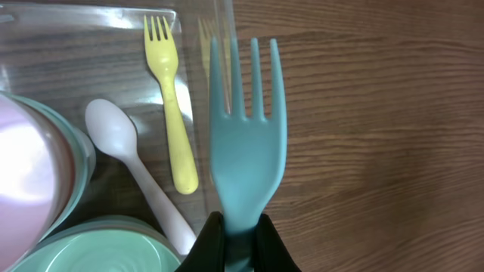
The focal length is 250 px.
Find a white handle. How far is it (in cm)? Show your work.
Pixel: (177, 230)
Endpoints: (152, 210), (168, 199)
Size in pixels = √((168 - 152)² + (210 - 199)²) = 19 px
Real size ≈ 1.7 cm
Distance from the camera = focal length · real size / size in pixels = 250 · 1.7 / 19 = 22.4 cm
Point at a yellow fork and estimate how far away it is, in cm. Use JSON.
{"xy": [160, 49], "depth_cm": 21.0}
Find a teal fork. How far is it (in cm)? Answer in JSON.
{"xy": [243, 177], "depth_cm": 8.7}
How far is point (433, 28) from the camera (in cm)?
35.3
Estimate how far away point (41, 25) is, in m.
0.19
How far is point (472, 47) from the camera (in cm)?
38.7
